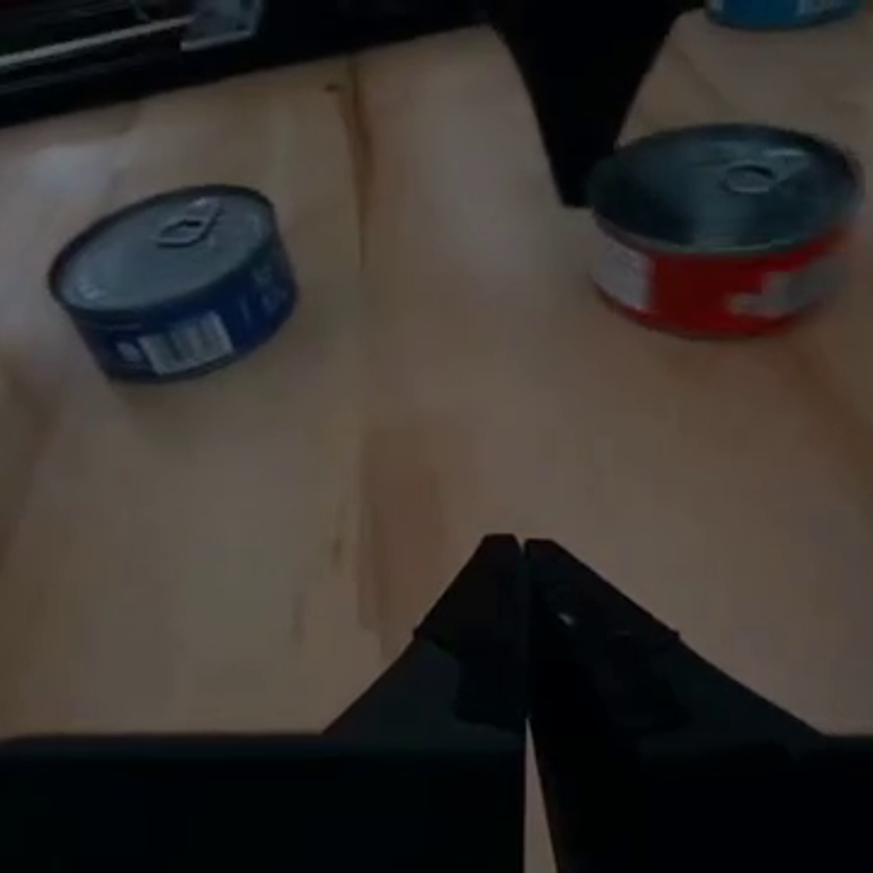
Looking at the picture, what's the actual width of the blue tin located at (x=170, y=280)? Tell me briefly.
The blue tin located at (x=170, y=280) is roughly 7.5 cm across.
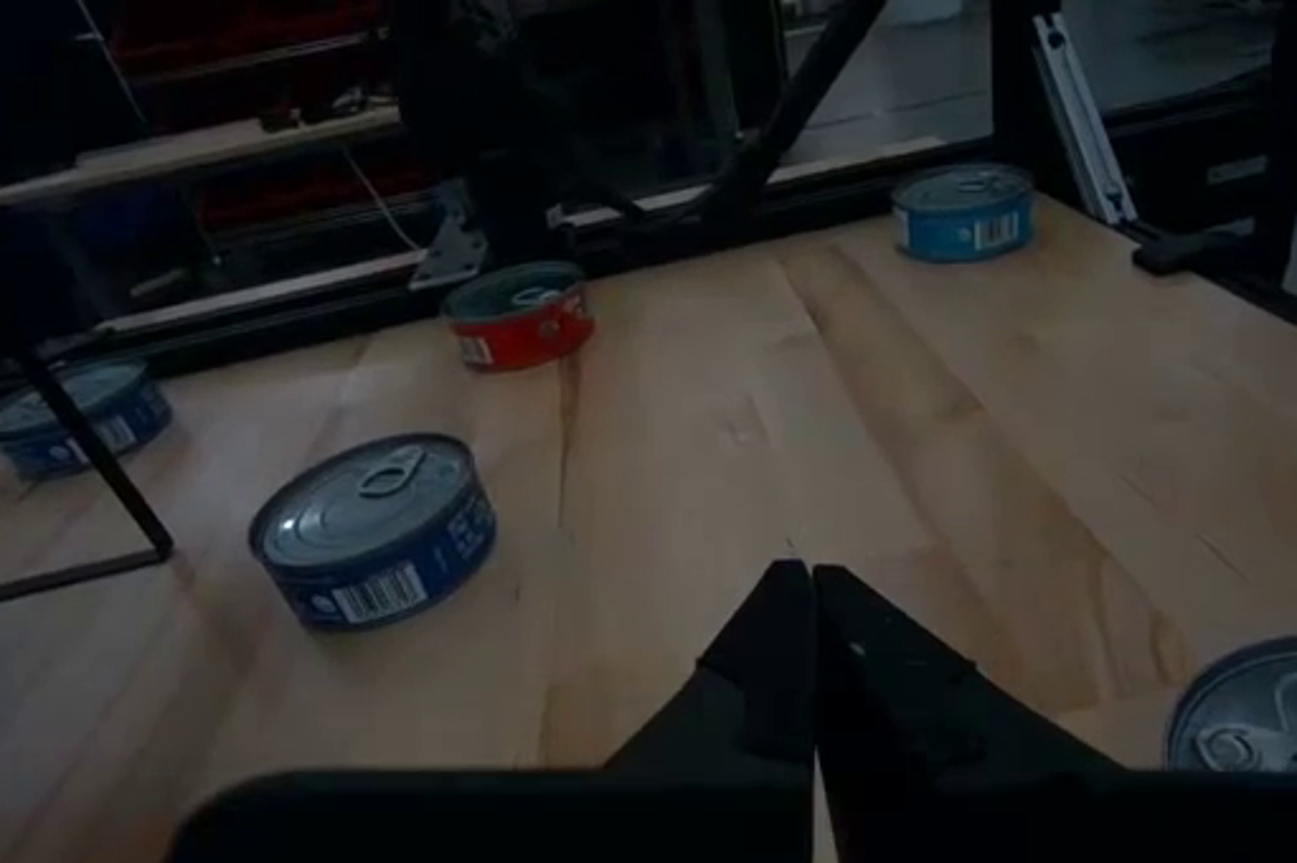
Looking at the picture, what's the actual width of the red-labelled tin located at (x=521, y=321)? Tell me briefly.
The red-labelled tin located at (x=521, y=321) is roughly 7.4 cm across.
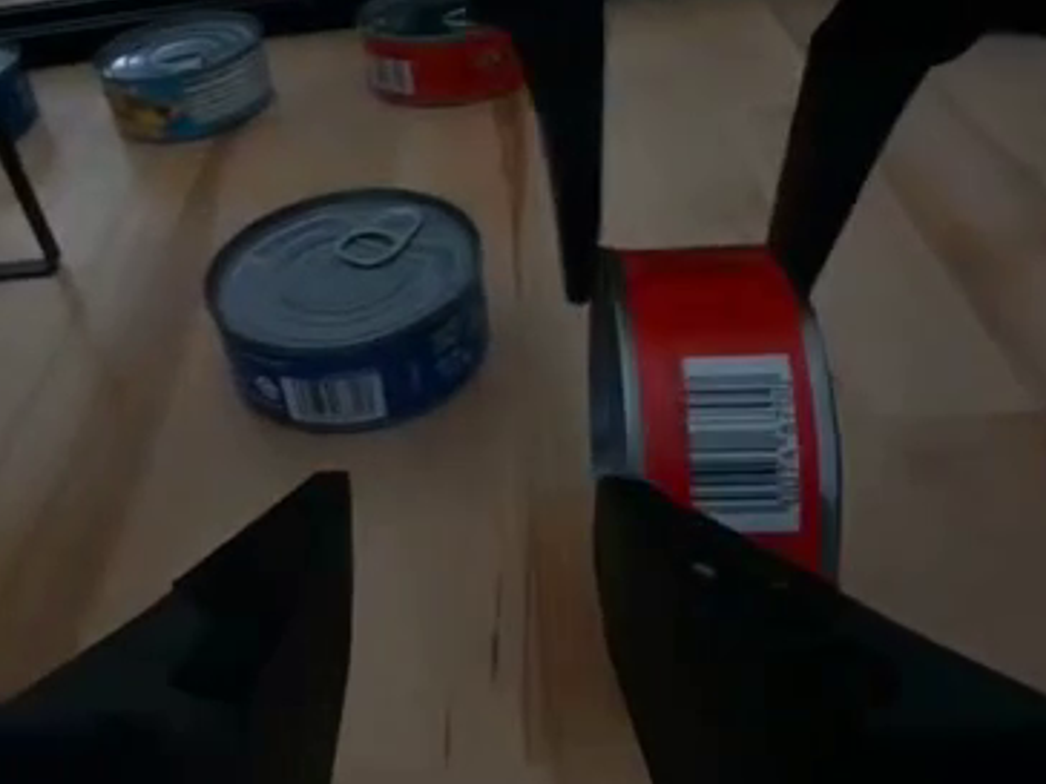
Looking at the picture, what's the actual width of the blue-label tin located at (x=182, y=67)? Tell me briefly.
The blue-label tin located at (x=182, y=67) is roughly 7.7 cm across.
